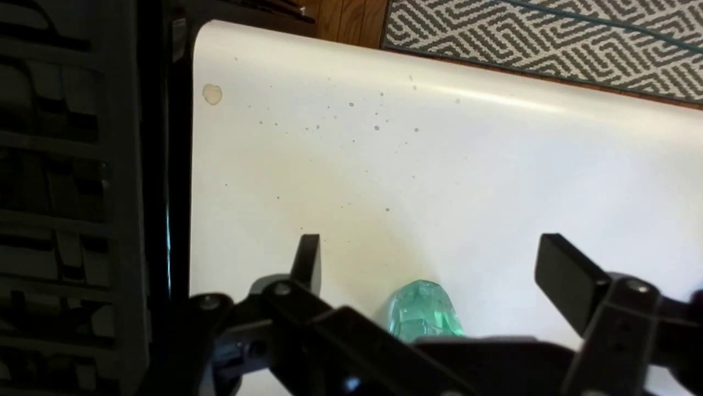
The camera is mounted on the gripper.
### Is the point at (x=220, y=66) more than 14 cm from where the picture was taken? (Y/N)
Y

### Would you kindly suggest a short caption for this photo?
Robot gripper above a speckled white surface

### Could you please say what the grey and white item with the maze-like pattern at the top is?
A patterned rug

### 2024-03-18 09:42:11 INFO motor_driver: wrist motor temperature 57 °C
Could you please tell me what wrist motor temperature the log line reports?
The log line reports a wrist motor temperature of 57 °C.

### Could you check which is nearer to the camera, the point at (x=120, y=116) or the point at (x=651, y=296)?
point at (x=651, y=296)

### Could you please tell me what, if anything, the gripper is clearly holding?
Nothing clearly in its grip

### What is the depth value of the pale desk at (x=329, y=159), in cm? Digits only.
26.9

